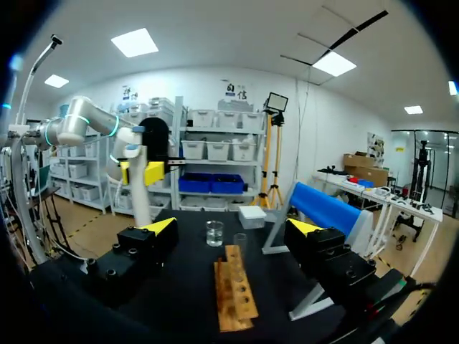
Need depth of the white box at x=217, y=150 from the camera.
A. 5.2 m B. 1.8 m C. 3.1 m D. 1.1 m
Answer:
B
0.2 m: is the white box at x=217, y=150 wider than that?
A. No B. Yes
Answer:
B
